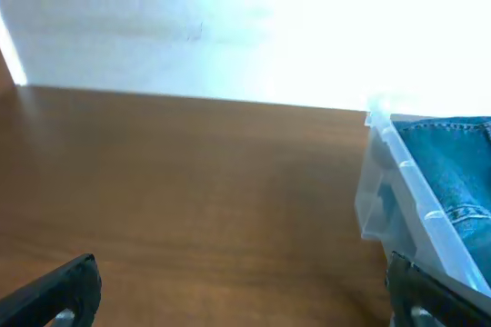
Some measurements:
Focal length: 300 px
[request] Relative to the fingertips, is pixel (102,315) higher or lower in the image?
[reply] lower
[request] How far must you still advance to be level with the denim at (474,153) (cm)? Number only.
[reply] 15.3
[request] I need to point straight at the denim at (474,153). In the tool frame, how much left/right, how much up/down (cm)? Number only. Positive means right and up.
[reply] 19.1, -2.7
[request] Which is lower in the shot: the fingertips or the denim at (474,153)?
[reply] the fingertips
